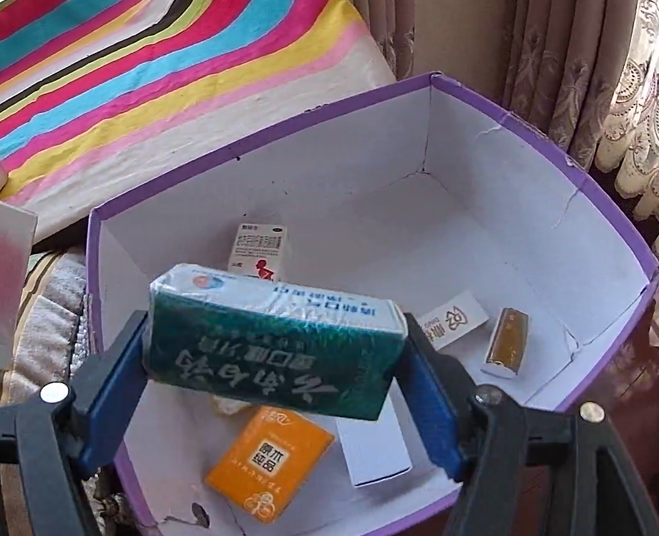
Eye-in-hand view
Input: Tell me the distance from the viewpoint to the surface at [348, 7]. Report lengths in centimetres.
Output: 31.0 centimetres from the camera.
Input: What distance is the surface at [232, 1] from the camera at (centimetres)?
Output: It's roughly 37.8 centimetres from the lens.
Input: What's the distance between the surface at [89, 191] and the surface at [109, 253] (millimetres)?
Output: Estimated: 59 millimetres.
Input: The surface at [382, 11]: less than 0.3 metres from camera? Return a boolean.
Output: false
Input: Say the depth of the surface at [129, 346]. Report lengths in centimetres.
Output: It's roughly 8.7 centimetres from the lens.
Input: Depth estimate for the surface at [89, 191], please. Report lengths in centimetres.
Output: Depth: 24.5 centimetres.
